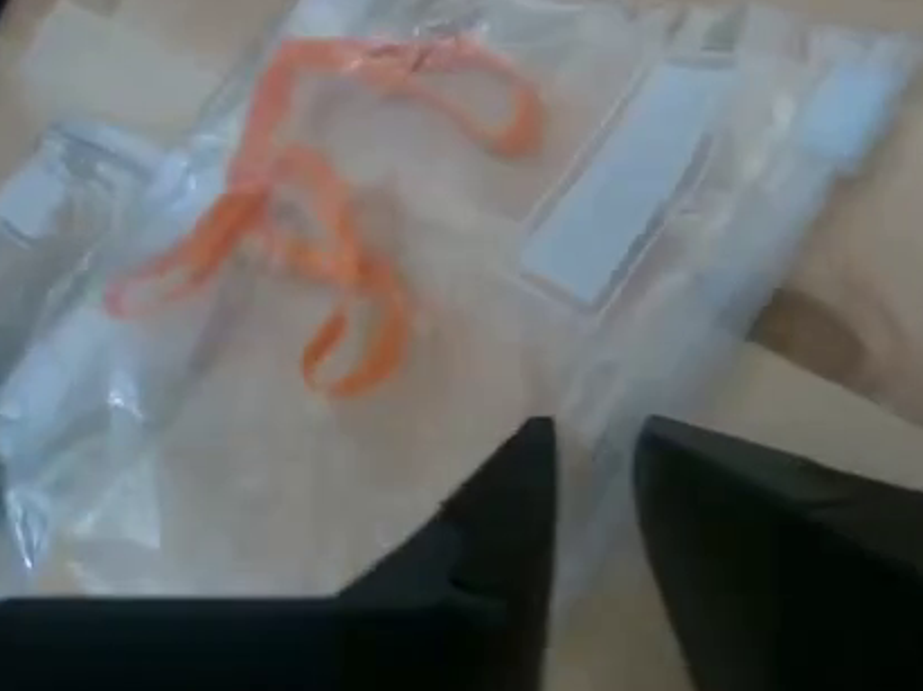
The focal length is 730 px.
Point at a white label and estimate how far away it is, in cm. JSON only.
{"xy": [577, 248], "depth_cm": 13.2}
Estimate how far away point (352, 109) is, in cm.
18.0
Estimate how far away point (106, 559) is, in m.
0.167
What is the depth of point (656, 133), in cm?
13.1
